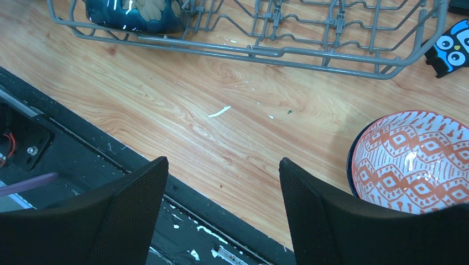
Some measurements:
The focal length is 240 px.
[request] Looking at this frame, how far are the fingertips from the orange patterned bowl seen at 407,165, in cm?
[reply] About 23.2 centimeters from the orange patterned bowl seen at 407,165.
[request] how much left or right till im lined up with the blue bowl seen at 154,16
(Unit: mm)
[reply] Roughly 85 millimeters left.
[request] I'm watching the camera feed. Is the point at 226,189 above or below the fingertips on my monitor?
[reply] In the frame, the point at 226,189 is below the fingertips.
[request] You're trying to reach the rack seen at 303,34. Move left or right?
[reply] It's right for the rack seen at 303,34.
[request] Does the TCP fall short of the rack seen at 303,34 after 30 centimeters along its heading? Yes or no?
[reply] no
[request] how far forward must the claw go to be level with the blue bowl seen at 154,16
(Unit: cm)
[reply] 19.3 centimeters more.
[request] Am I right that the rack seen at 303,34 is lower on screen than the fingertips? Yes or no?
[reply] No.
